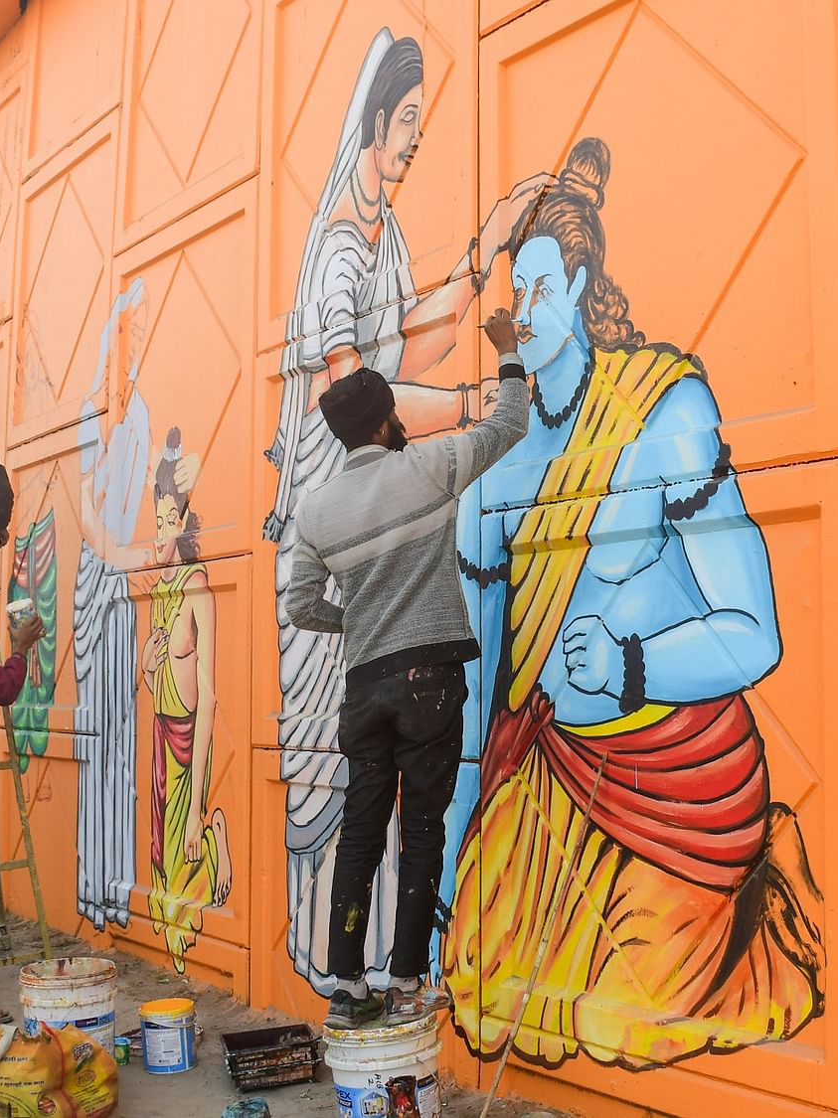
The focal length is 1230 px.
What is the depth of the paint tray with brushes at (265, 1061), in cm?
447.7
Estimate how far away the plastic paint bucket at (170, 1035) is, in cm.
476.2
